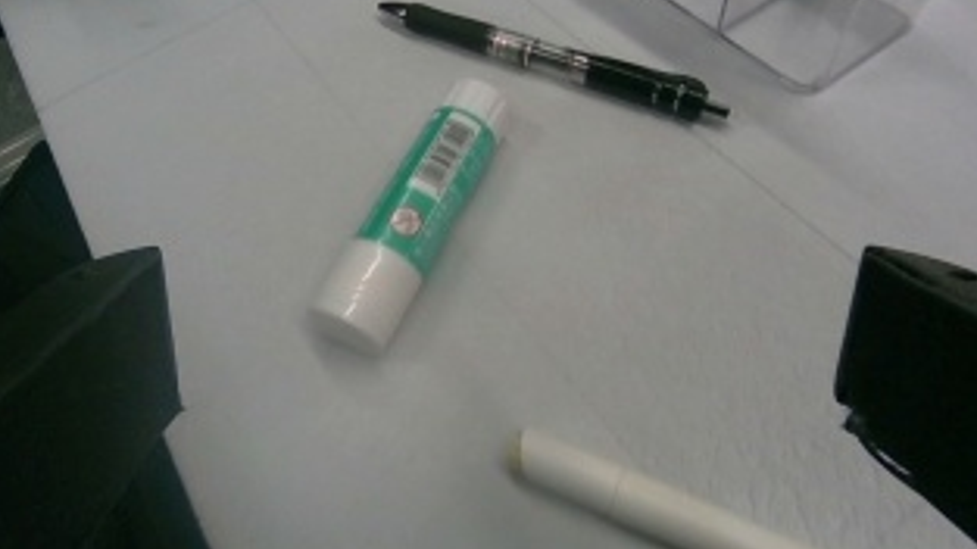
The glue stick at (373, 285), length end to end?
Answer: 98 millimetres.
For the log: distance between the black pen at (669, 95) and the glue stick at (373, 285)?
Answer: 125 millimetres.
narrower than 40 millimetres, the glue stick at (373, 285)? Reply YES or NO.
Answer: YES.
